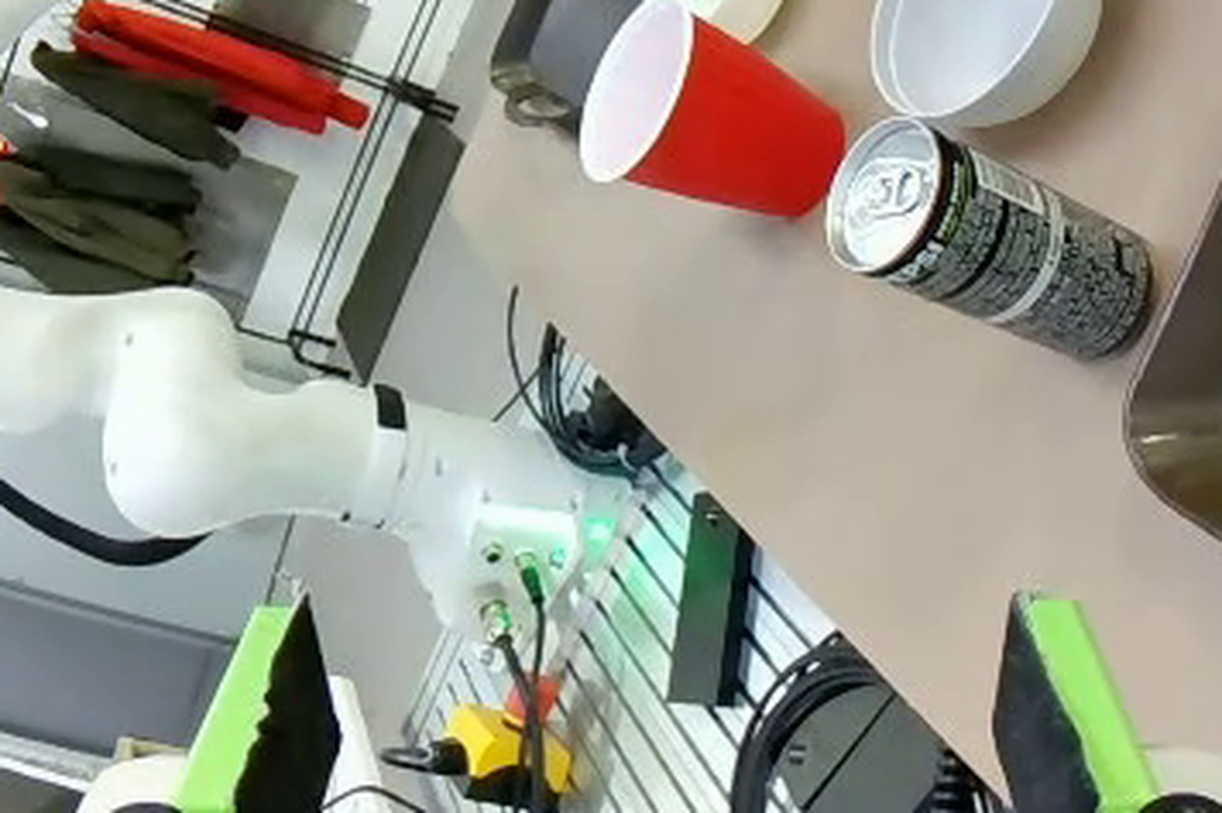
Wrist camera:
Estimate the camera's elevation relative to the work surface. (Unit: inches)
13.8
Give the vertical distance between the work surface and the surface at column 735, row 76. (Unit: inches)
2.8
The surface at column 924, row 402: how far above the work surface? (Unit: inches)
0.0
